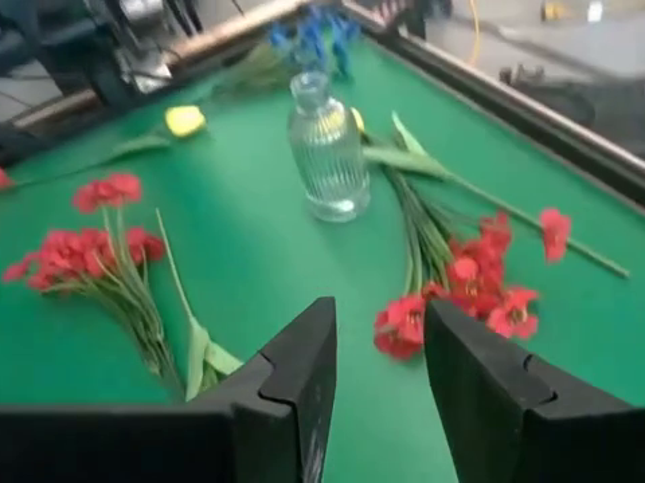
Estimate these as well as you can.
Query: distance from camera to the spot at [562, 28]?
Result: around 2175 millimeters
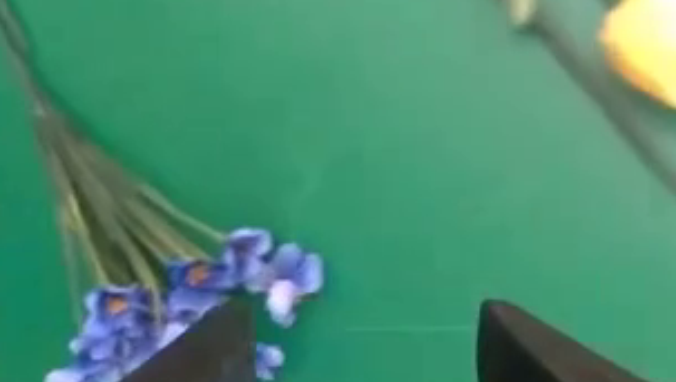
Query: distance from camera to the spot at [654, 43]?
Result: around 236 millimeters
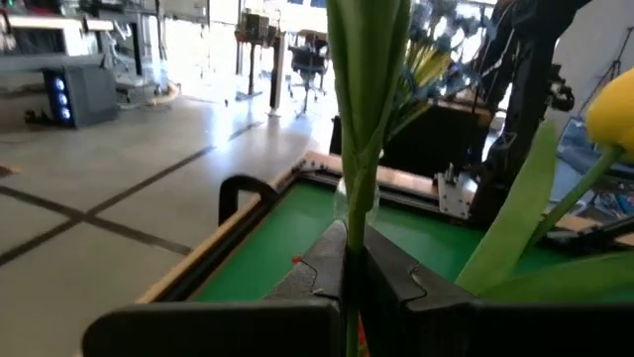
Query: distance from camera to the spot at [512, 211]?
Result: around 128 millimeters
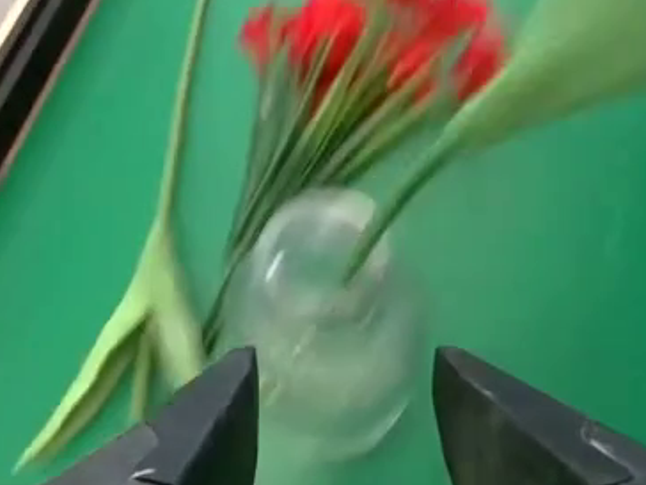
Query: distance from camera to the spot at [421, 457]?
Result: around 228 millimeters
